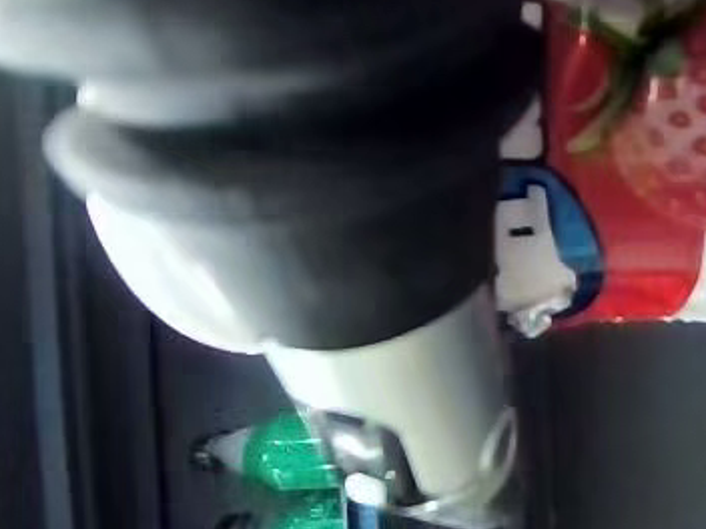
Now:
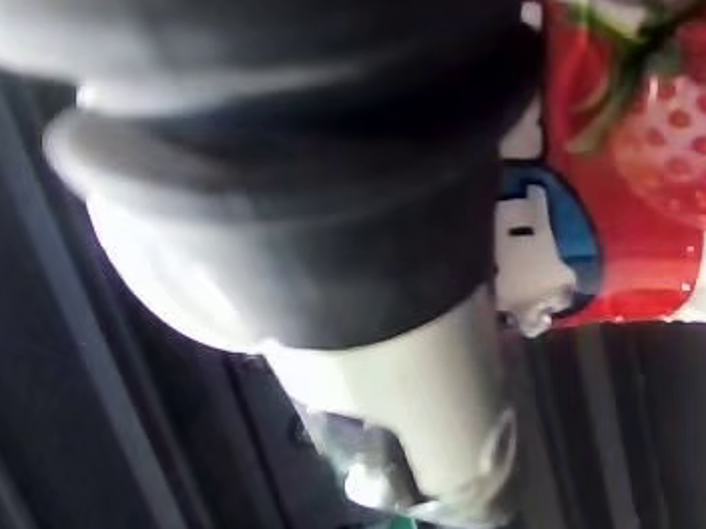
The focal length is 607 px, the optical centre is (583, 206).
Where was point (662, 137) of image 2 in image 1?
moved
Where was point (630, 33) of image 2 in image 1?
moved
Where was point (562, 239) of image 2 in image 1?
moved
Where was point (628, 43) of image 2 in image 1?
moved
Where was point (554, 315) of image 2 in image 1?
on the gripper
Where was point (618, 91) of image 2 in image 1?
moved
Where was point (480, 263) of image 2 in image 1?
on the gripper
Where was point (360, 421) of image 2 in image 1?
on the gripper
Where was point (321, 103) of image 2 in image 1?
on the gripper
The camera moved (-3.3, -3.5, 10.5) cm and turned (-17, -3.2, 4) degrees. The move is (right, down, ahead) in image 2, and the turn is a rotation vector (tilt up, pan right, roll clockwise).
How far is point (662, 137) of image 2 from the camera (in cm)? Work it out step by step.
Match in image 1: it moved, so can't triangulate
Estimated depth ~ 8.6 cm
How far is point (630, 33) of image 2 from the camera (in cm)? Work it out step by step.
Match in image 1: it moved, so can't triangulate
Estimated depth ~ 8.3 cm
